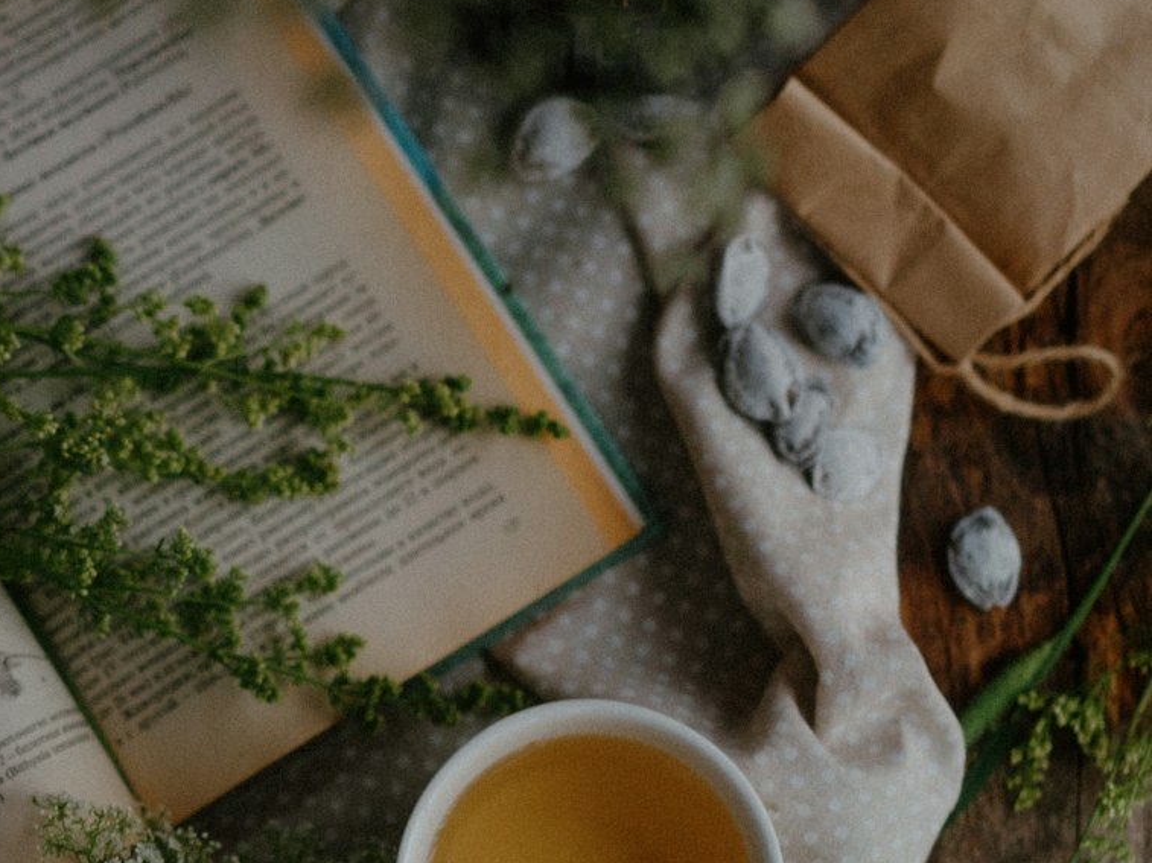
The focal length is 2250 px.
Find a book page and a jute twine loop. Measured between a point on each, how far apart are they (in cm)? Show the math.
Book page: pixel (215, 218), depth ≈ 55.3 cm
Jute twine loop: pixel (1029, 363), depth ≈ 56.4 cm
Gap in the image plane ≈ 20.6 cm
Depth gap = 56.4 - 55.3 = 1.1 cm
Total distance = √(gap in the image plane² + depth gap²) = √(20.6² + 1.1²) = 20.6 cm
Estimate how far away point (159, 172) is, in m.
0.554
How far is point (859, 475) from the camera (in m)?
0.548
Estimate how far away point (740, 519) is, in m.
0.542
